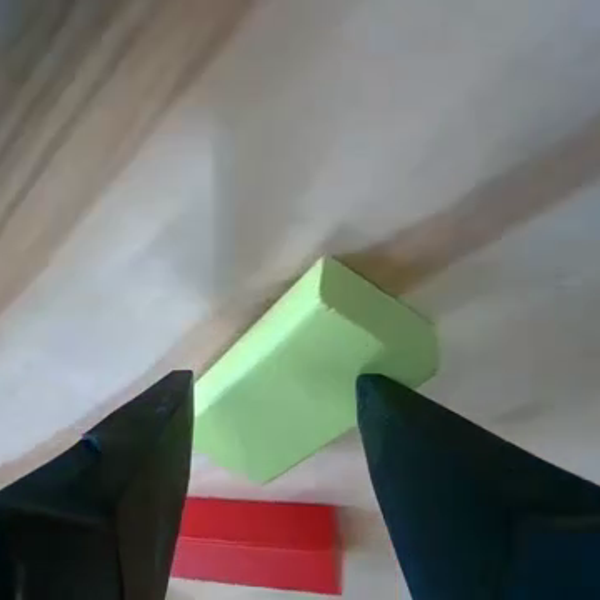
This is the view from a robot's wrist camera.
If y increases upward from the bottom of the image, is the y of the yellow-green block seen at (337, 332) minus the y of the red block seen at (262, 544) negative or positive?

Positive

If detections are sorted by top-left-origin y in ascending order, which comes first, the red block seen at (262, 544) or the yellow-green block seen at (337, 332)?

The yellow-green block

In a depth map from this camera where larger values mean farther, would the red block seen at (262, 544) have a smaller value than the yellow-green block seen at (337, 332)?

No

